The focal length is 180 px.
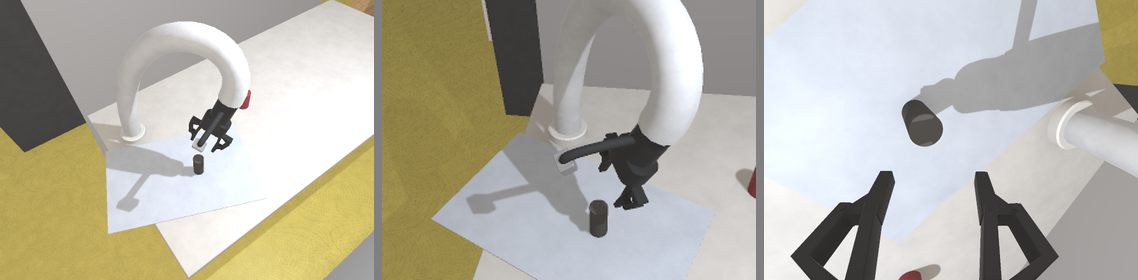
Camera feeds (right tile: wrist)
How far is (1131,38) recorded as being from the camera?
152.9 cm

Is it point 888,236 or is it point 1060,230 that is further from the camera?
point 1060,230

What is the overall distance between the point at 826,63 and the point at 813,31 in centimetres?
2.8

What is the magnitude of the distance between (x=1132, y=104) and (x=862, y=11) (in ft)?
5.357

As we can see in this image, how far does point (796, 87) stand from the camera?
179 millimetres

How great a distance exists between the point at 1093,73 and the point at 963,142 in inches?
9.99

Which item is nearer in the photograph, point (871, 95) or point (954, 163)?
point (871, 95)

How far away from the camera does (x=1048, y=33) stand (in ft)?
0.810

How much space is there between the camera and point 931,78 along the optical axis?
21.8 cm

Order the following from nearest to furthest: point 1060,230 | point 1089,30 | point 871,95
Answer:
point 871,95, point 1089,30, point 1060,230

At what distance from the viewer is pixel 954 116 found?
248 mm

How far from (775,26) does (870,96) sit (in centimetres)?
9.4

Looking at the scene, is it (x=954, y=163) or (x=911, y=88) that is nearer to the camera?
(x=911, y=88)

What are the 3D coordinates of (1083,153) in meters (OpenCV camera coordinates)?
(0.279, 0.028, 0.380)

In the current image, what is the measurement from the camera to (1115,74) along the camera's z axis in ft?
5.341

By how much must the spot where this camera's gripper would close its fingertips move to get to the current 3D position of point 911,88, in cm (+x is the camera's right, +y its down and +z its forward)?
(-3.5, -8.9, 8.6)

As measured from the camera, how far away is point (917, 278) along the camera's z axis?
336mm

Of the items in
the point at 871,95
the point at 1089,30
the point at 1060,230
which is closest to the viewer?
the point at 871,95

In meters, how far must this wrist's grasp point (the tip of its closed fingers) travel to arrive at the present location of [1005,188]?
0.249

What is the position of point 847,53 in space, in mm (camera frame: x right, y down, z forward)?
(-105, -87, 182)

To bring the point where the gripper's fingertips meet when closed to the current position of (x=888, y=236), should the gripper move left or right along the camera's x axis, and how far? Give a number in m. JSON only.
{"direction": "left", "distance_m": 0.089}

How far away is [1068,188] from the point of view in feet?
1.360

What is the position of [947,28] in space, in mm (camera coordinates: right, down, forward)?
(-4, -126, 203)

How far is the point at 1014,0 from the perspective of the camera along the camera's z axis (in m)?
0.216

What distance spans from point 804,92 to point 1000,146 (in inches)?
10.33

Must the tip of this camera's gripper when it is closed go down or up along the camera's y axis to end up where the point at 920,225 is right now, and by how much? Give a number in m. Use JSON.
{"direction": "down", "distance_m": 0.119}

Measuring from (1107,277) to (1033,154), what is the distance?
340 mm
